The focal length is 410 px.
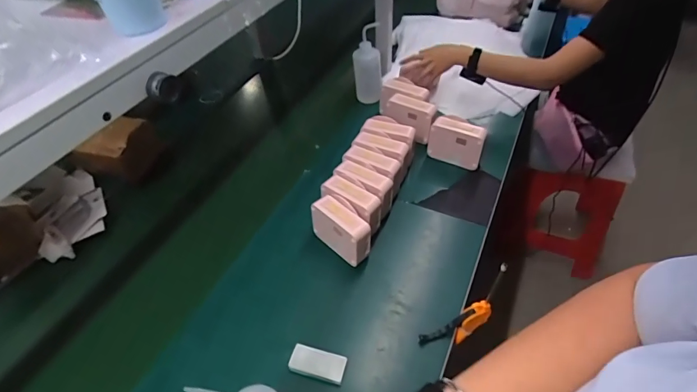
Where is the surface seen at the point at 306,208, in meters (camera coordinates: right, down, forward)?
(-0.093, 0.028, 0.910)

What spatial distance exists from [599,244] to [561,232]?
183 mm

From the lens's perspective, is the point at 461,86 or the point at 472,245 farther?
the point at 461,86

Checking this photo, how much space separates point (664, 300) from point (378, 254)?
1.818ft

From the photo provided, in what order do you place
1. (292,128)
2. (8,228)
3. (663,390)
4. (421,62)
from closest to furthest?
(663,390), (8,228), (421,62), (292,128)

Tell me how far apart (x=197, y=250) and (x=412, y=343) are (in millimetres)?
543

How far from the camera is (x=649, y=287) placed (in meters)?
0.330

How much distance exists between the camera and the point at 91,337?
2.932 feet

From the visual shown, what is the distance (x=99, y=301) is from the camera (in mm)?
901

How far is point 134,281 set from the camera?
0.926 metres

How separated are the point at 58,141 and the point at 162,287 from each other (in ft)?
1.660

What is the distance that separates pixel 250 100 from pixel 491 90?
737 mm

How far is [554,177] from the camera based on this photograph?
140.5 centimetres

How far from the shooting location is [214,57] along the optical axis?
120.9 cm

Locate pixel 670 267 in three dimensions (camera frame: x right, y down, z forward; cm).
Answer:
(26.2, 5.8, 33.4)

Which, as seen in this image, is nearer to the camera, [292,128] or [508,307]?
[292,128]

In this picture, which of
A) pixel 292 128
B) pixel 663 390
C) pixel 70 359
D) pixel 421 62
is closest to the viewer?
pixel 663 390

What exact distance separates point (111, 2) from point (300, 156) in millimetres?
551

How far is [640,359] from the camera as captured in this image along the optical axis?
25.4 centimetres

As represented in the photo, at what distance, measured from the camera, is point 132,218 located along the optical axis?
91.9 cm

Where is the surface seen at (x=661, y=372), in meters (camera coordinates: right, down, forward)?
(0.180, 0.102, 0.237)

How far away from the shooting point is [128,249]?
91.6cm
